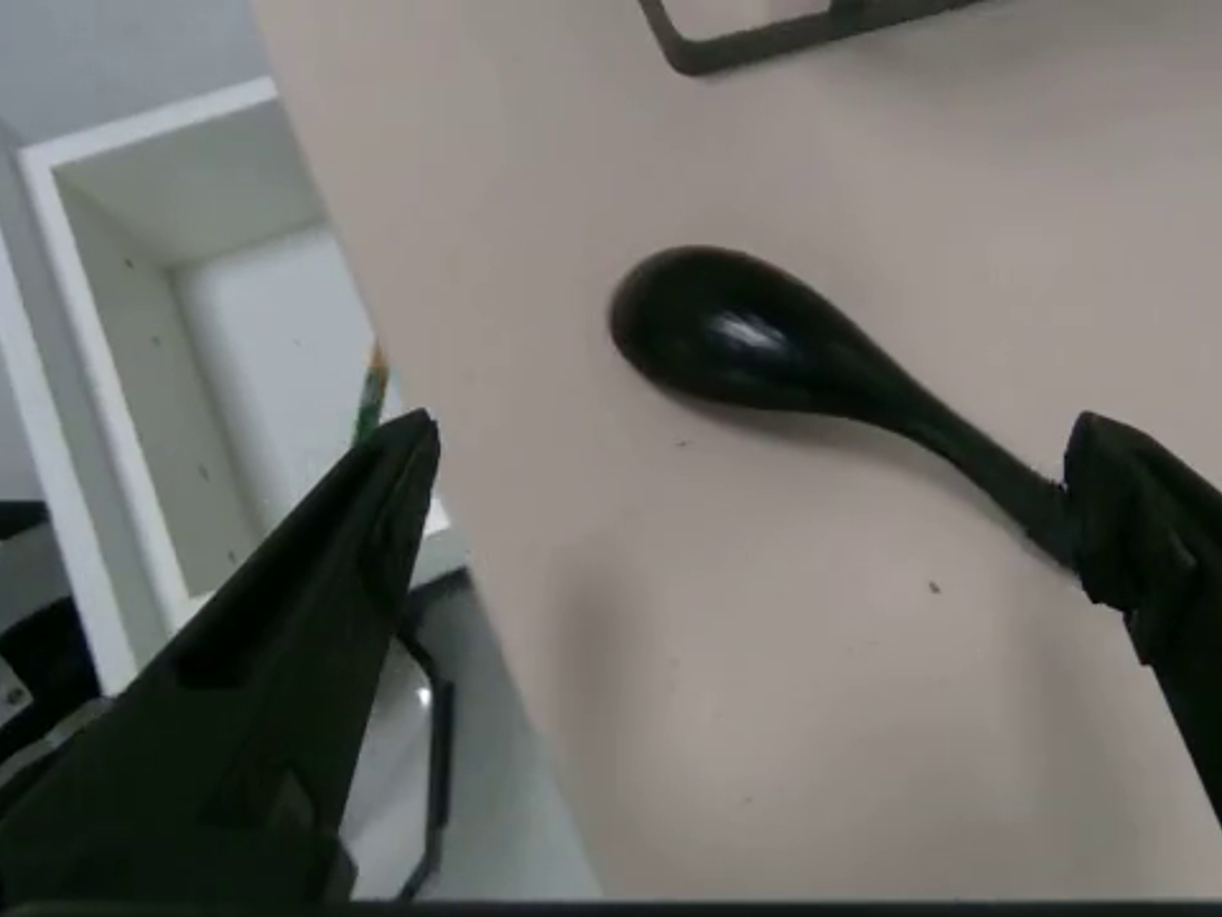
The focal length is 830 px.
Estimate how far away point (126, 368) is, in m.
0.49
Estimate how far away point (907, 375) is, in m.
0.20
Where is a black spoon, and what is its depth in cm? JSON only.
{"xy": [731, 332], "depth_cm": 19.1}
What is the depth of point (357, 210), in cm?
21.3
